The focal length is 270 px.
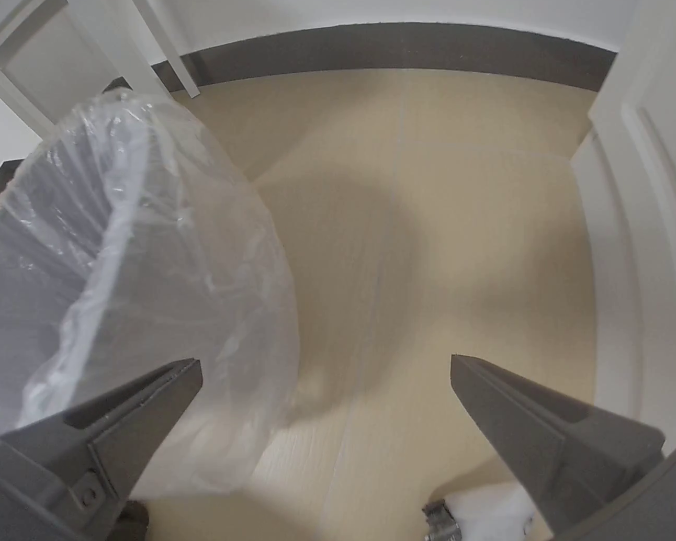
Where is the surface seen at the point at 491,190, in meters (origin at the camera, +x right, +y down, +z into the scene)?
(0.196, -0.095, 0.308)

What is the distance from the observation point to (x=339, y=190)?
34.5 cm

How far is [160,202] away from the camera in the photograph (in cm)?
8.9

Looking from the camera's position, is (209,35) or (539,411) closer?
(539,411)

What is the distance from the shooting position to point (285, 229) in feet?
1.117

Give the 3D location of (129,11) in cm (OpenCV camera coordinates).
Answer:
(-45.9, -54.8, 31.9)

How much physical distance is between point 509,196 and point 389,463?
32.7 centimetres

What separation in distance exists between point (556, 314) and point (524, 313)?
1.61 inches

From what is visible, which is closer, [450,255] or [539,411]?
[539,411]

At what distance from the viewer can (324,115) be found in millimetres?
399

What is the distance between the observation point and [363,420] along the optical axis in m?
0.255

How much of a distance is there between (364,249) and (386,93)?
0.945 ft

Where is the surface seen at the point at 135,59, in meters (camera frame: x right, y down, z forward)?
(-0.192, -0.192, 0.165)

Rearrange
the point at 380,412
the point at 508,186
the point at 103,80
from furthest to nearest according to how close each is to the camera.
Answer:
1. the point at 103,80
2. the point at 508,186
3. the point at 380,412

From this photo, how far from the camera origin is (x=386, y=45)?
36.7 cm

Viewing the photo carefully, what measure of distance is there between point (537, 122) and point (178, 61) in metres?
0.713

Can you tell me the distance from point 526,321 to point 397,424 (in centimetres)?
16.7

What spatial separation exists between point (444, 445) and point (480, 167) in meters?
0.326

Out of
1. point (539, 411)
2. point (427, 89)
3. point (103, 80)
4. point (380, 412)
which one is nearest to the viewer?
point (539, 411)

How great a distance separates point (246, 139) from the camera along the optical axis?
414mm

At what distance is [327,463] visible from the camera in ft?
0.805

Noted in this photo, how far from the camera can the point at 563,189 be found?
0.289m
